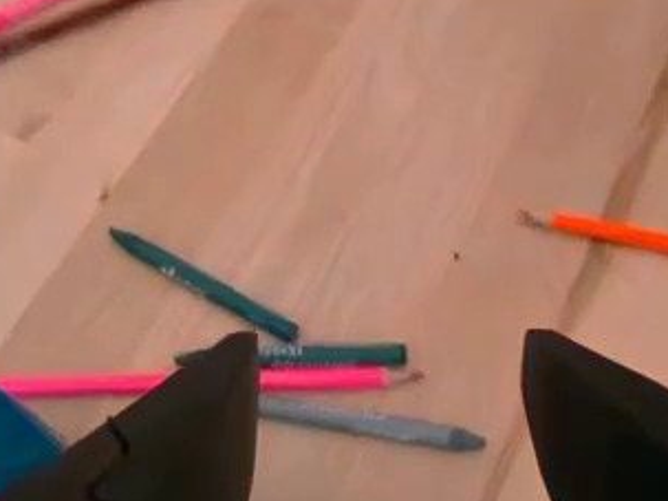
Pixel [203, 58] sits 0.327 m from the camera.
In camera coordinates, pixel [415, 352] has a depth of 0.275 m.
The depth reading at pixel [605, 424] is 0.081 m.
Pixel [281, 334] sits 0.275 m from the camera.
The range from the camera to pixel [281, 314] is 0.281 m.
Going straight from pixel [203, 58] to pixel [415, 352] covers 0.165 m.
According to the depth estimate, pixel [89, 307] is 0.283 m from the camera.
